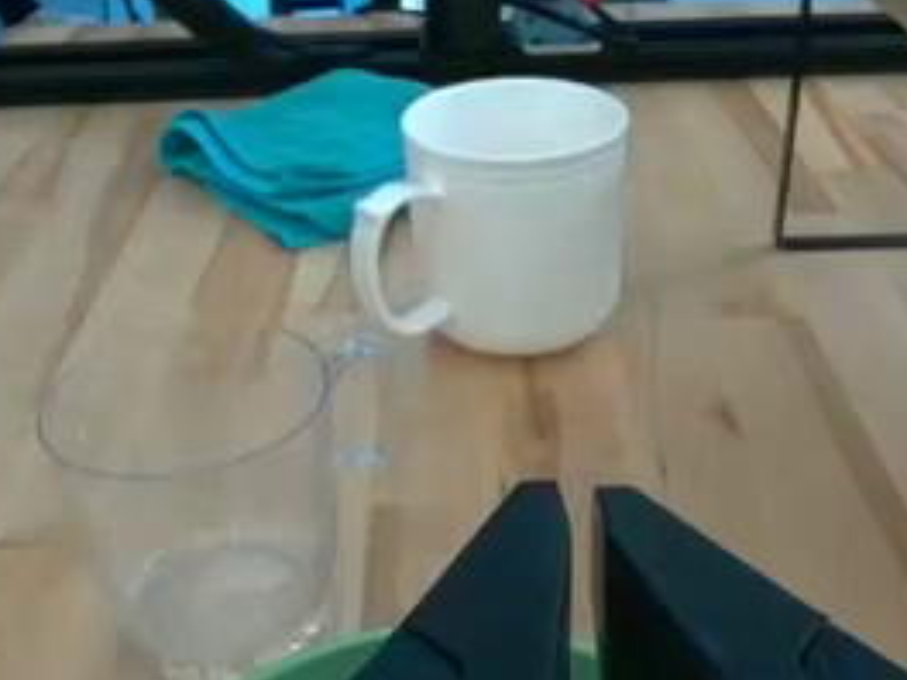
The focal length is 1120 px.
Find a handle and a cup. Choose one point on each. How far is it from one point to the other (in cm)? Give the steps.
Handle: pixel (383, 204), depth: about 39.2 cm
Cup: pixel (537, 190), depth: about 39.8 cm
Offset across the image: about 5.5 cm
Depth offset = 39.8 - 39.2 = 0.6 cm
Distance = sqrt(offset across the image^2 + depth offset^2) = sqrt(5.5^2 + 0.6^2) = 5.5 cm
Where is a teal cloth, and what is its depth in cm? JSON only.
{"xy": [300, 152], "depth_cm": 60.0}
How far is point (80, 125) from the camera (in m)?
0.690
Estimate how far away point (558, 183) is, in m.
0.399
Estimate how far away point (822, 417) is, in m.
0.408
